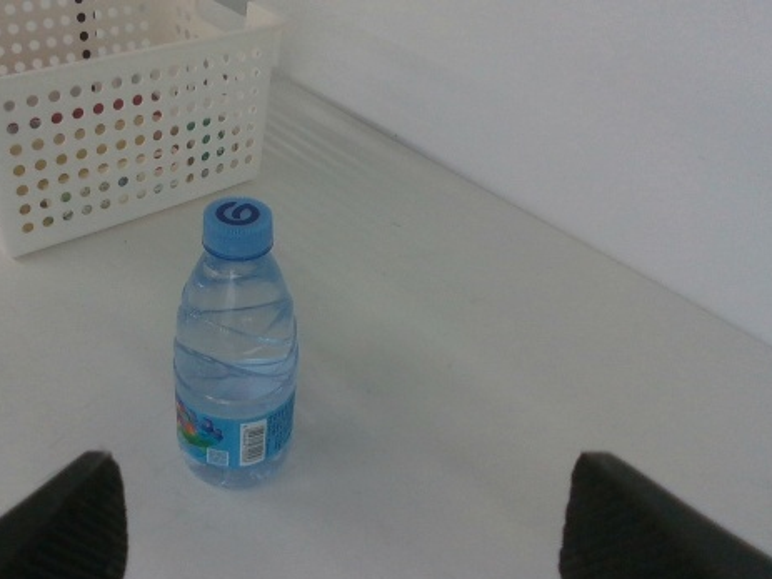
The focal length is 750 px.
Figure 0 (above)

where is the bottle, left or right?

left

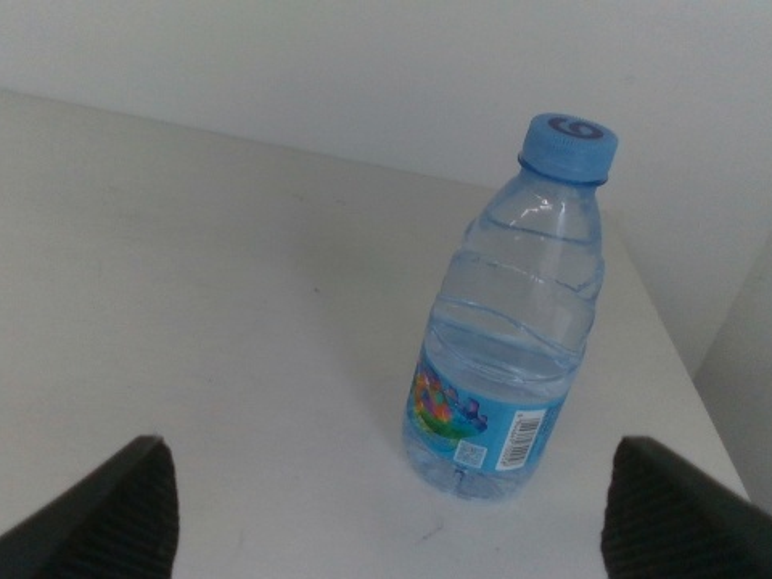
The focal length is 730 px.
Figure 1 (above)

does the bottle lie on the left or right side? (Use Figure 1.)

right

